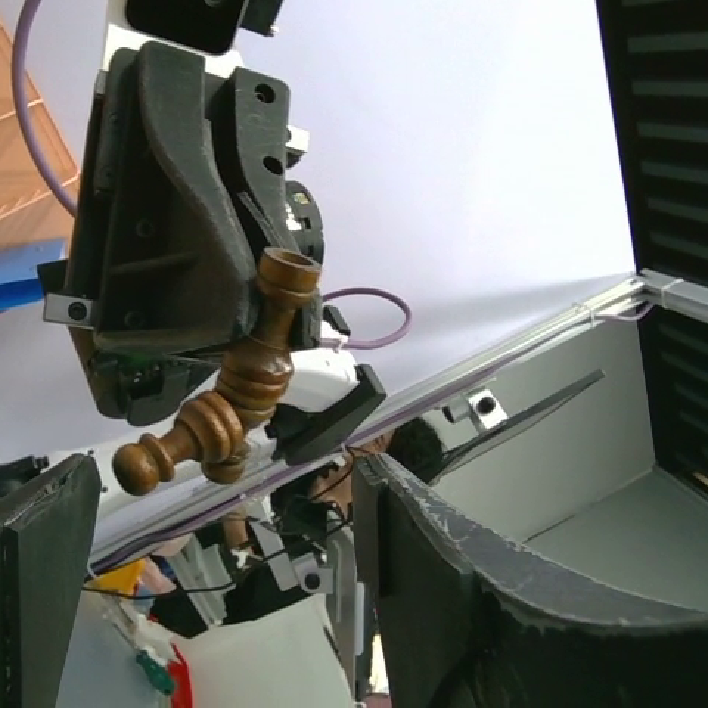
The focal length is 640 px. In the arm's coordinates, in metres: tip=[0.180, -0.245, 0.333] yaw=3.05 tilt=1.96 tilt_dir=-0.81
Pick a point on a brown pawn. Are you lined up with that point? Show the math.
Brown pawn: at (227, 409)
Going straight down, the gripper lands at: (232, 467)
Error right in the image ≈ -0.012 m
Error up in the image ≈ -0.007 m (measured parallel to the ground, though from here the point appears above the landing spot)
Image right, in the arm's axes = (cos(yaw), sin(yaw)) = (cos(3.05), sin(3.05)) = (-0.996, 0.091)
Image up, in the arm's axes = (-sin(yaw), cos(yaw)) = (-0.091, -0.996)
Move = error right × image right + error up × image up = -0.012 × (-0.996, 0.091) + (-0.007) × (-0.091, -0.996) = (0.013, 0.006) m
Target = tip + move = (0.180, -0.245) + (0.013, 0.006) = (0.193, -0.239) m
Length of the move = √(0.013² + 0.006²) = 0.014 m
Lined up (within 0.02 m)? 0.014 < 0.02, so yes
